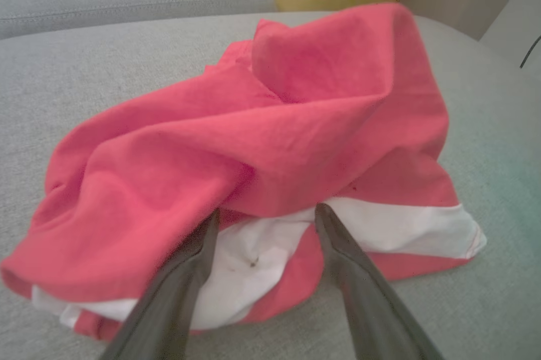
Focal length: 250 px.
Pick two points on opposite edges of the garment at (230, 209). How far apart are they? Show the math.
Actual size ≈ 10.5 cm
Opposite edges: (193, 77), (261, 320)
Apparent size = √((261 − 193)² + (320 − 77)²) = 252 px
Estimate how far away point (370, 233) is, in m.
0.12
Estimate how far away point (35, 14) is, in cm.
33.8
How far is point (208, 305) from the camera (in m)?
0.09
